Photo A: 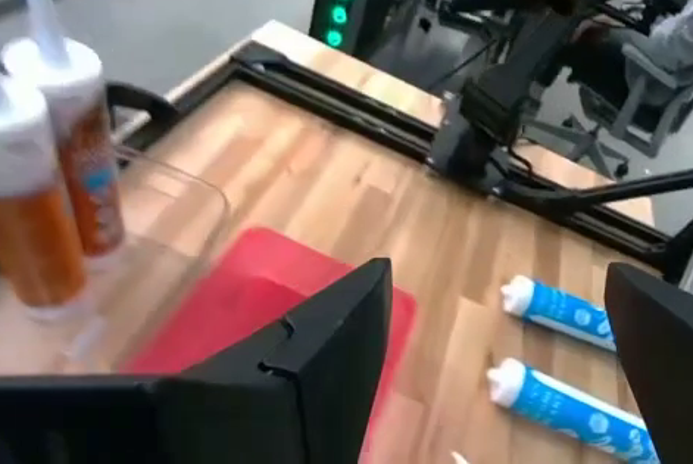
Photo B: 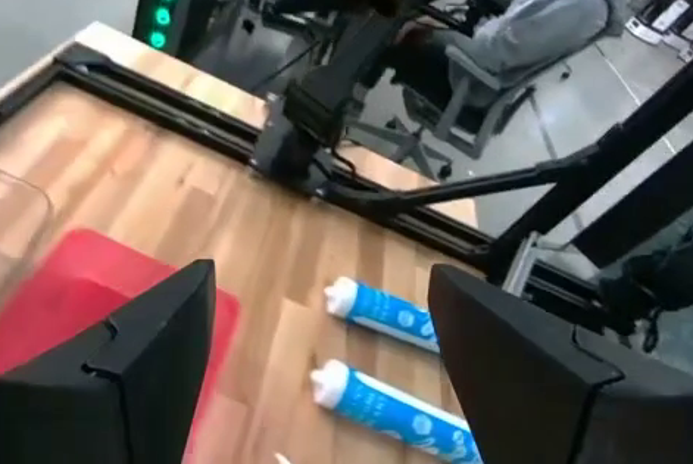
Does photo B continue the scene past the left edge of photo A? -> no
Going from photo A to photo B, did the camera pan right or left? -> right
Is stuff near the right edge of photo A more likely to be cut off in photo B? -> no
